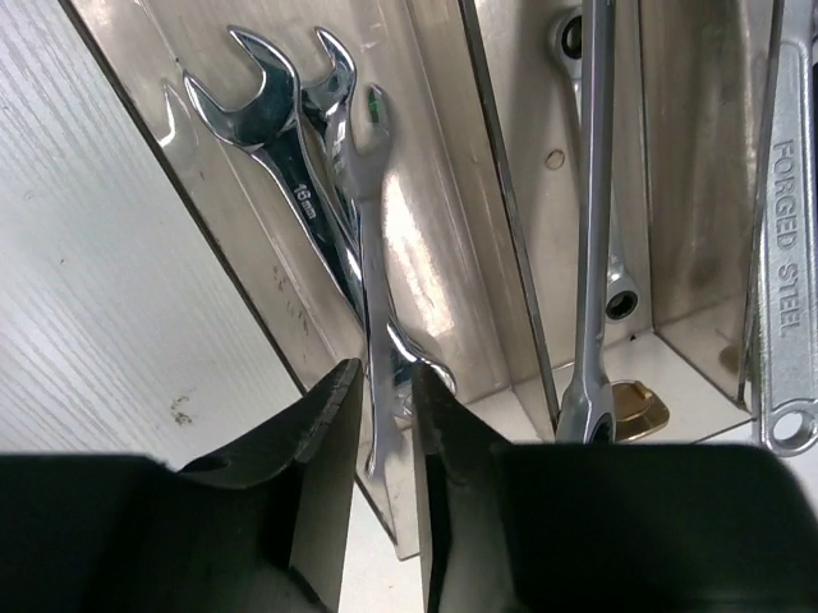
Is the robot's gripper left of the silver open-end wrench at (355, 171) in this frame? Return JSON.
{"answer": false}
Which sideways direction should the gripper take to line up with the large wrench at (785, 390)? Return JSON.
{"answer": "right"}
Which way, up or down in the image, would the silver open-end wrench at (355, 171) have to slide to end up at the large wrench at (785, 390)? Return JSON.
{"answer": "down"}
